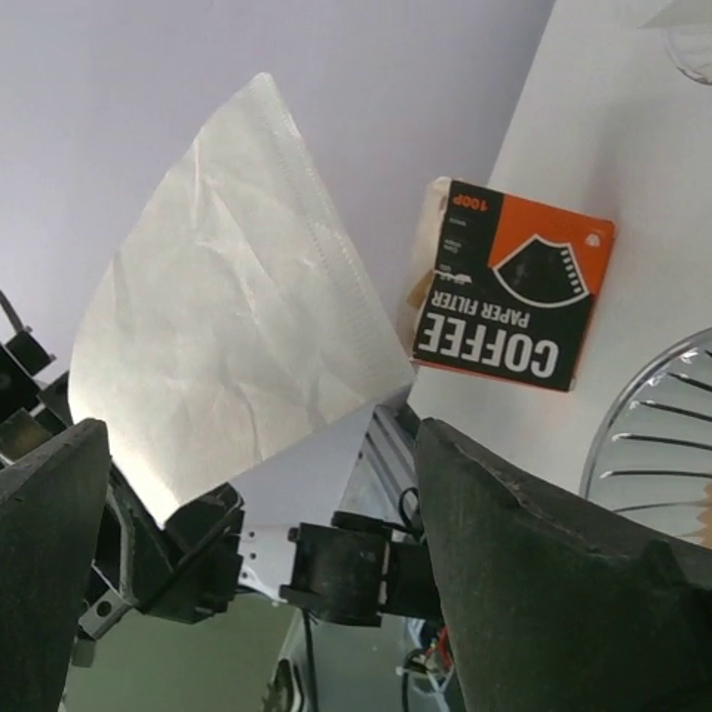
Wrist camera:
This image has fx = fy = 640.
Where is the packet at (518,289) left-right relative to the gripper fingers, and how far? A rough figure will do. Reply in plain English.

Relative to the jaws, the side-to-side position of the packet at (518,289) is 185 mm to the right.

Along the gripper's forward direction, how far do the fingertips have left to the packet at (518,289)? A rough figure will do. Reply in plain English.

The gripper's remaining advance to be level with the packet at (518,289) is 251 mm.

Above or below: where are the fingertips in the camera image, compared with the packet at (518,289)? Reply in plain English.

The fingertips appear below the packet at (518,289) in the camera image.

